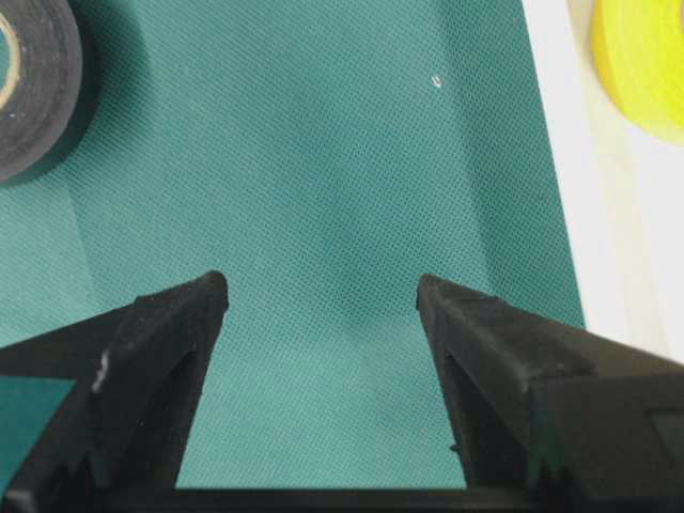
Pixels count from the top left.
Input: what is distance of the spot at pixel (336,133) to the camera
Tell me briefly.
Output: The spot at pixel (336,133) appears at a camera distance of 0.214 meters.
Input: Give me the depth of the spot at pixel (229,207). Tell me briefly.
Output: The spot at pixel (229,207) has a depth from the camera of 0.214 meters.
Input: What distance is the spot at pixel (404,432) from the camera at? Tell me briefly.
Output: The spot at pixel (404,432) sits 0.224 meters from the camera.
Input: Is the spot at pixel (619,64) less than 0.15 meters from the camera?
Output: No
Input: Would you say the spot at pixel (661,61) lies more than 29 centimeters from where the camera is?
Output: No
